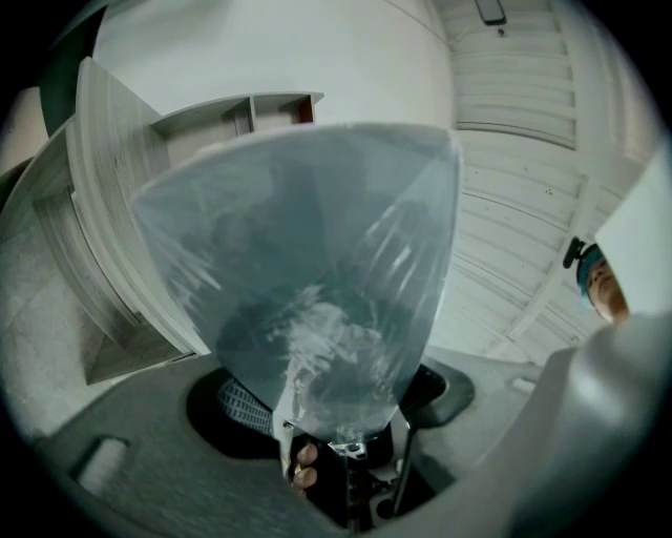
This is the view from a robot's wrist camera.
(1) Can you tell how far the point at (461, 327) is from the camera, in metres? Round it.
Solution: About 1.68 m from the camera.
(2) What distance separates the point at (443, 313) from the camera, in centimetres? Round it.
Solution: I'd say 192 cm.
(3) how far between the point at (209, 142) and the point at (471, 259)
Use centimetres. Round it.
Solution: Approximately 228 cm.
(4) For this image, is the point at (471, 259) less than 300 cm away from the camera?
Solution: yes
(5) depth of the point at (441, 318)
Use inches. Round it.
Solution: About 77 in.
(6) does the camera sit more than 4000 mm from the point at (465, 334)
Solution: no
